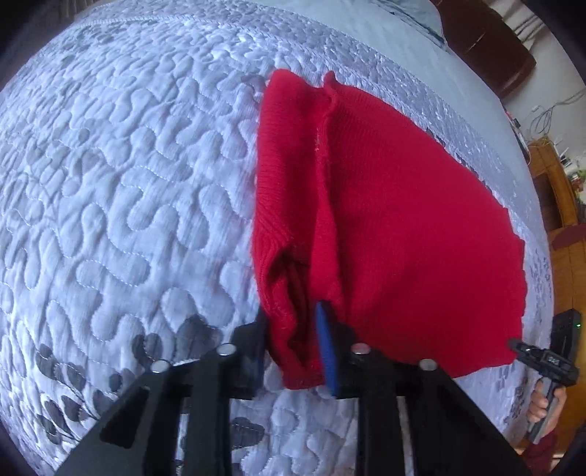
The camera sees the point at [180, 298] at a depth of 10.4 cm.
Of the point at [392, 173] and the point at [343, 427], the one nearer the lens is the point at [343, 427].
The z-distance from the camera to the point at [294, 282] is 11.5 cm.
